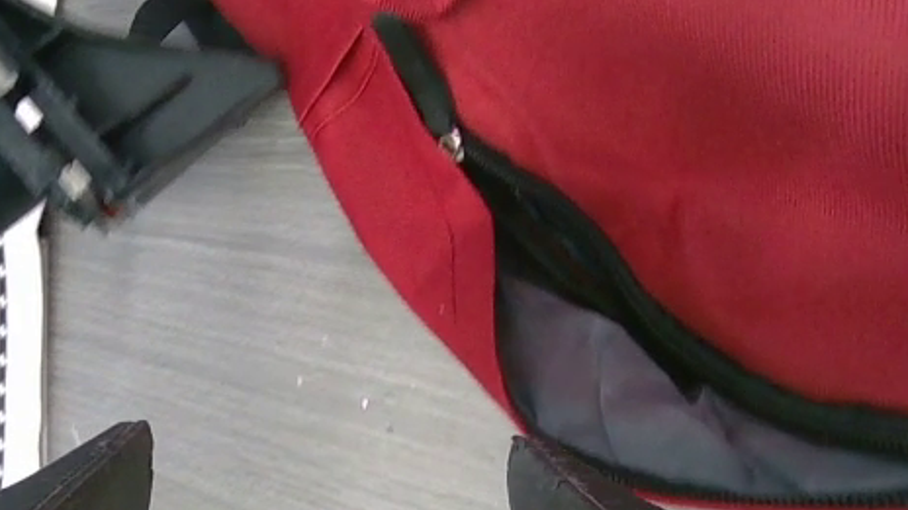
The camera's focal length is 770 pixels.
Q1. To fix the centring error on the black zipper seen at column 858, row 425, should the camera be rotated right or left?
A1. Right.

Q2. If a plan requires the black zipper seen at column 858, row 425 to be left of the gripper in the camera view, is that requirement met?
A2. No.

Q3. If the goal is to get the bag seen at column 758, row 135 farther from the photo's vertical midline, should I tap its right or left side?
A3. Left.

